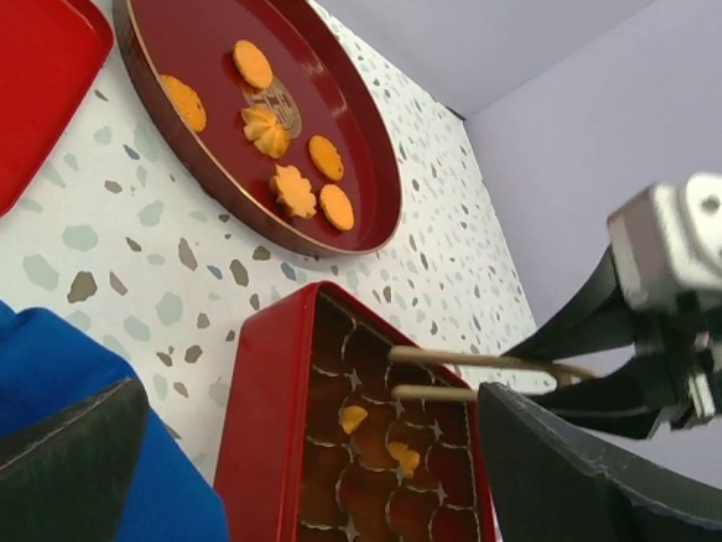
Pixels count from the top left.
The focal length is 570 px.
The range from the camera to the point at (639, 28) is 866 mm.
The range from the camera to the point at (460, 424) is 416 mm.
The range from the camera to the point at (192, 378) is 300 mm.
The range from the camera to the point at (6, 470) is 83 mm.
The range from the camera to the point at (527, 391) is 693 mm.
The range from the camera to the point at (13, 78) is 287 mm.
